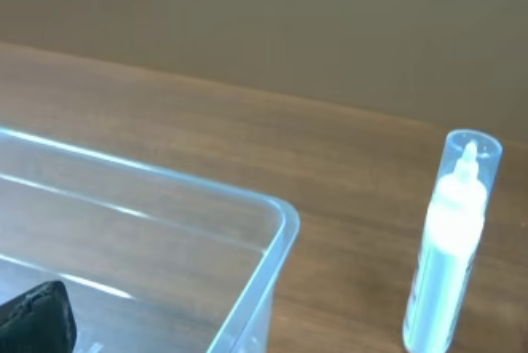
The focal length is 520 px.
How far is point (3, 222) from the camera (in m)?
0.377
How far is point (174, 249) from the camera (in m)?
0.373
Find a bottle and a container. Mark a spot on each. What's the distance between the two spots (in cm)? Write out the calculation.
Bottle: pixel (469, 166), depth ≈ 26.9 cm
Container: pixel (5, 210), depth ≈ 39.0 cm
Difference across the image ≈ 32.3 cm
Depth difference = 39.0 - 26.9 = 12.1 cm
Distance = √(difference across the image² + depth difference²) = √(32.3² + 12.1²) = 34.5 cm
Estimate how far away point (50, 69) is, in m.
0.643
